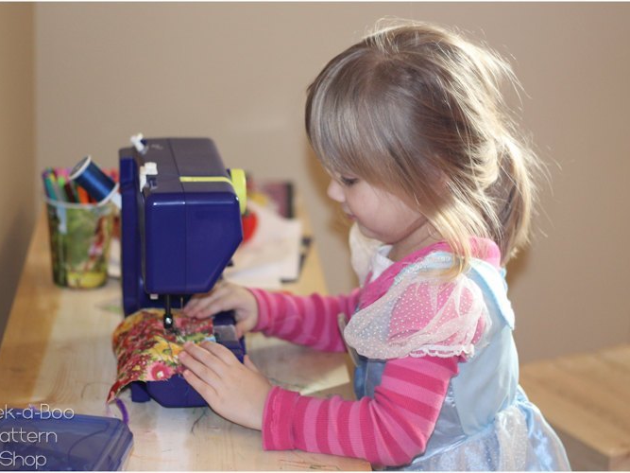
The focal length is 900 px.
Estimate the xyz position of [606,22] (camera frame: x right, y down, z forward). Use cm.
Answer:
(71, -52, 219)

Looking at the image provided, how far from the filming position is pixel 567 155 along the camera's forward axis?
2262 mm

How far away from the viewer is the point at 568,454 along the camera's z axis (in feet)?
5.39

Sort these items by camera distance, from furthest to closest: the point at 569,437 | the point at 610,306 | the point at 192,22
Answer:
the point at 610,306
the point at 192,22
the point at 569,437

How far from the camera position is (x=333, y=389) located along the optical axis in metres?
1.21

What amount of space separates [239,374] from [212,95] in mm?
1131

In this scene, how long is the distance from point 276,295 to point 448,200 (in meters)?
0.39

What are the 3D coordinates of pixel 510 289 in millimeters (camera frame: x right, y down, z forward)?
(516, 138, 2366)

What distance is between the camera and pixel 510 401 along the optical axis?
1.22m

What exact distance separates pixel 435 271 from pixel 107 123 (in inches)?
47.3

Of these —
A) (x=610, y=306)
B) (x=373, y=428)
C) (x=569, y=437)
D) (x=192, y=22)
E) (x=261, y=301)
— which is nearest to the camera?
(x=373, y=428)

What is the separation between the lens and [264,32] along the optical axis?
2.08 meters

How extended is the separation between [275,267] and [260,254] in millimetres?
66

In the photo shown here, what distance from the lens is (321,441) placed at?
1.03 metres

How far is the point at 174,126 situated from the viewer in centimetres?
210

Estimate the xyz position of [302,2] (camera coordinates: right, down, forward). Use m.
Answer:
(-0.03, -0.54, 2.08)

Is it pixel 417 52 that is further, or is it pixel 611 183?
pixel 611 183

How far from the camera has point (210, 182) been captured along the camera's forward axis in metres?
1.08

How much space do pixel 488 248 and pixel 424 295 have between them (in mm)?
138

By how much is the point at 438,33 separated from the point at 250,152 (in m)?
1.08

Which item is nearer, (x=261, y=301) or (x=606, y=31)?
(x=261, y=301)

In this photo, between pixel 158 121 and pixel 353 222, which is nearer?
pixel 353 222

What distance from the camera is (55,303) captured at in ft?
4.80
